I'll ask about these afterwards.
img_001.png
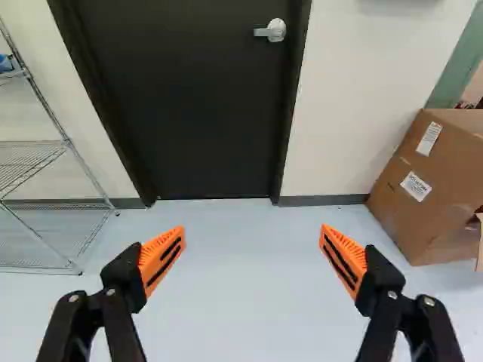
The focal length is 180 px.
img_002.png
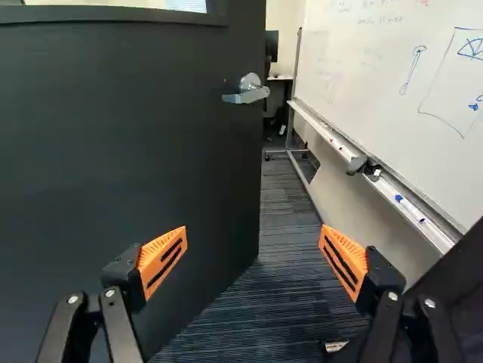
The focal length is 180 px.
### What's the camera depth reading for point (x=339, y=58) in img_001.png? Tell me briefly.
Close to 77.4 cm.

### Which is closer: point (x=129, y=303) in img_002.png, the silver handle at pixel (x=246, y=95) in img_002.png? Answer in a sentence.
Pretty sure it's point (x=129, y=303) in img_002.png.

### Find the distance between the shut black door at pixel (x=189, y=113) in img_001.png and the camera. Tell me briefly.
97.6 cm.

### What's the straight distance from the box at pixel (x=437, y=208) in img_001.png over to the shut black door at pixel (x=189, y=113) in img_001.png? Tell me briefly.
Best guess: 130.0 cm.

